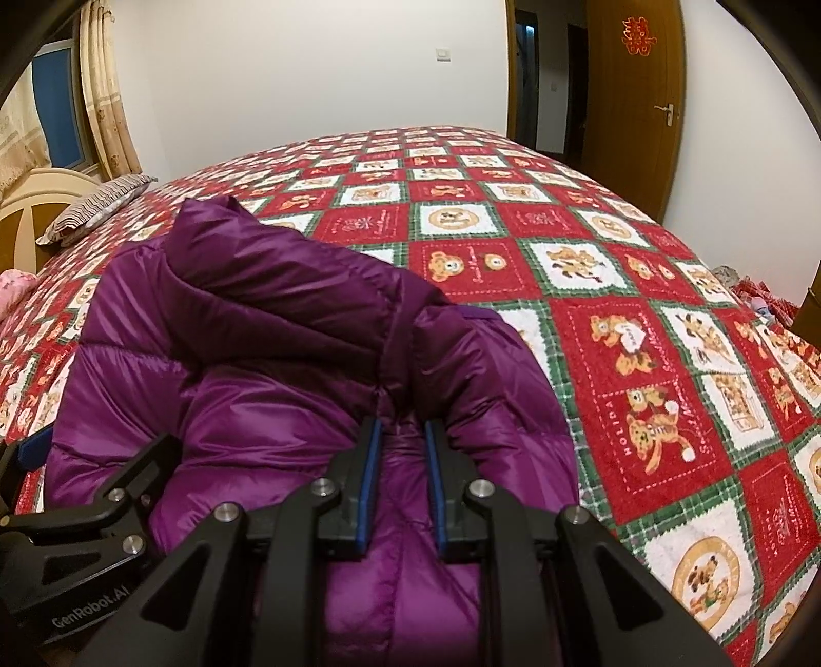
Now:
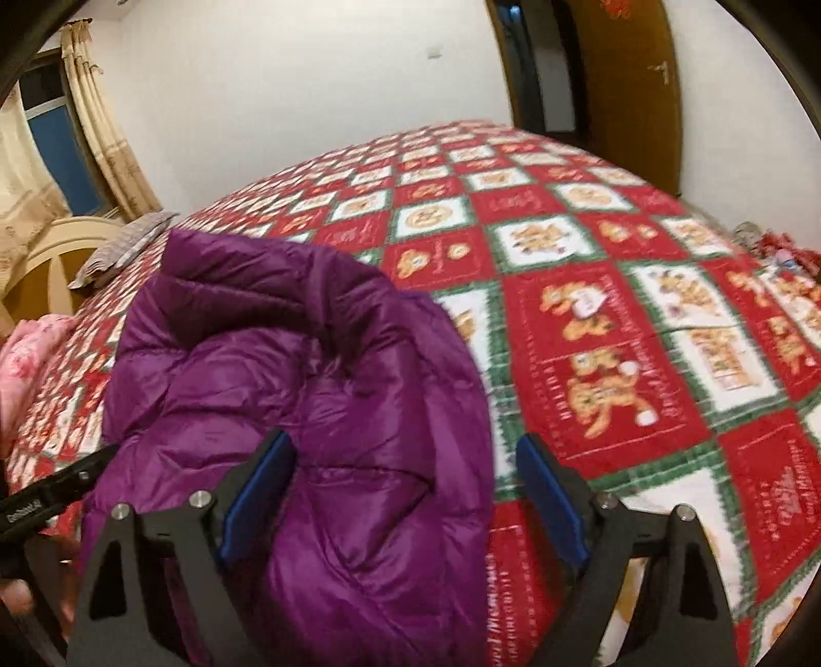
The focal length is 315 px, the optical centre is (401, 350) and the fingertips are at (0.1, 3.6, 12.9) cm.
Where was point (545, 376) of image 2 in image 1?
[607, 411]
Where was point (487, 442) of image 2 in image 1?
[575, 481]
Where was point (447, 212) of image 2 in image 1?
[473, 217]
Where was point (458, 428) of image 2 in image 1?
[553, 478]
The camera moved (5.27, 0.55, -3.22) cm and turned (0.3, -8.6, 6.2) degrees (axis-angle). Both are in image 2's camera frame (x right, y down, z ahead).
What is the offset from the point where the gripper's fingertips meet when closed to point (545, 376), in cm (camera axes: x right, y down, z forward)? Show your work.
In image 1: (607, 411)
Lens distortion: too large to triangulate
Estimated depth ≈ 14.8 cm
Right of the camera ≈ 7.3 cm
Down from the camera ≈ 1.3 cm
Offset = (right, down, depth) - fingertips = (7.3, 1.3, 14.8) - (0.1, 3.6, 12.9) = (7.2, -2.3, 1.9) cm
Would closing now pinch that exact spot? no
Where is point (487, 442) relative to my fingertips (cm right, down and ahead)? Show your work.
In image 1: (575, 481)
Lens distortion: too large to triangulate
Estimated depth ≈ 12.2 cm
Right of the camera ≈ 3.5 cm
Down from the camera ≈ 3.7 cm
Offset = (right, down, depth) - fingertips = (3.5, 3.7, 12.2) - (0.1, 3.6, 12.9) = (3.4, 0.1, -0.7) cm
Would closing now pinch that exact spot? maybe
